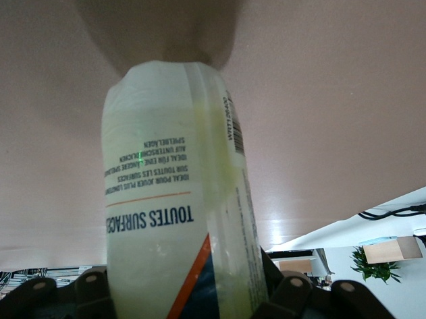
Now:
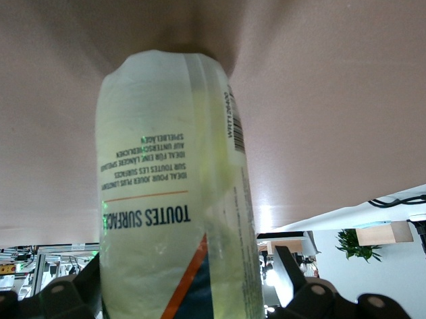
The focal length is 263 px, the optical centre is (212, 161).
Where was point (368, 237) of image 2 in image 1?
[376, 254]
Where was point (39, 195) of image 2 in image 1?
[42, 212]
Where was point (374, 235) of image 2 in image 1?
[381, 251]
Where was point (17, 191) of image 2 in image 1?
[22, 209]
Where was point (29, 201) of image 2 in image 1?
[33, 219]
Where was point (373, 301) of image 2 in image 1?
on the gripper
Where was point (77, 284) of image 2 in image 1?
on the gripper
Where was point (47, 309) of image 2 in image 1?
on the gripper
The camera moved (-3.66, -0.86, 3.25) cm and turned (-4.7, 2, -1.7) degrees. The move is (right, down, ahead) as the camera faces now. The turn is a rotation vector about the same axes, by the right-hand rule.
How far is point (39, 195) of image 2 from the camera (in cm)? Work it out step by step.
Same point in image 1: (42, 212)
Lens distortion: small
Corrected for the turn = (42, 212) rotated by (4.7, -2, 1.7) degrees = (30, 186)
Parallax in x = 30 − 39 = -9 px, too small to triangulate
Depth ≈ 36.6 cm
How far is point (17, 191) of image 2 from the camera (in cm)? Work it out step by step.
Same point in image 1: (22, 209)
Lens distortion: small
Corrected for the turn = (22, 209) rotated by (4.7, -2, 1.7) degrees = (9, 182)
Parallax in y = 182 − 191 = -9 px, too small to triangulate
Depth ≈ 34.5 cm
